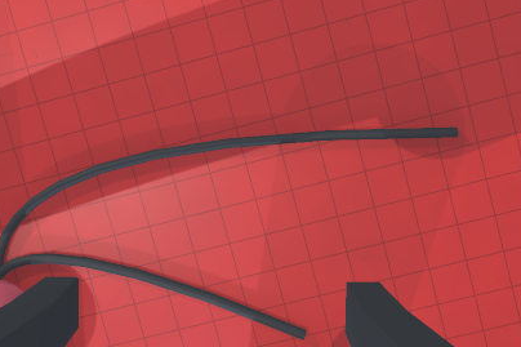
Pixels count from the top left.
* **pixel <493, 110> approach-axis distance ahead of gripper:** 0.165 m.
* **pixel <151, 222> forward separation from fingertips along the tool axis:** 0.172 m.
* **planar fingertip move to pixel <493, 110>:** Right by 0.162 m / up by 0.048 m.
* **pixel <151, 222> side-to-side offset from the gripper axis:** Left by 0.053 m.
